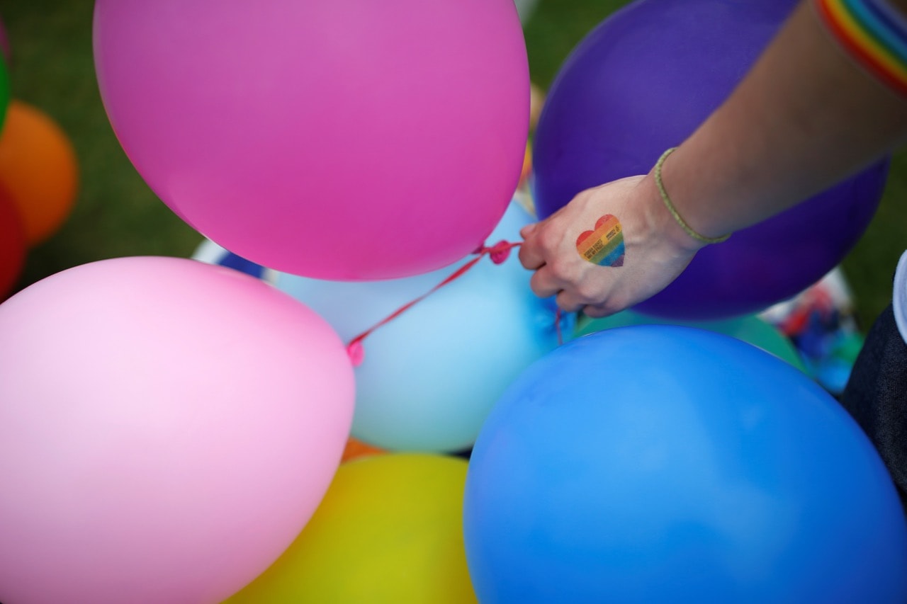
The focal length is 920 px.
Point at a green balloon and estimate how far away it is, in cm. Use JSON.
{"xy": [723, 326], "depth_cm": 92.2}
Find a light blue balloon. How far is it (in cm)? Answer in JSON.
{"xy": [436, 345], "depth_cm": 79.1}
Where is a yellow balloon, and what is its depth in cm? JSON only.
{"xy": [378, 539], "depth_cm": 75.1}
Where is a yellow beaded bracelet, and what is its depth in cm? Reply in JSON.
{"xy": [674, 209], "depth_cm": 64.1}
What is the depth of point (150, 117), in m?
0.647
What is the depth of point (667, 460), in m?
0.618
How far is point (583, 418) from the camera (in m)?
0.645
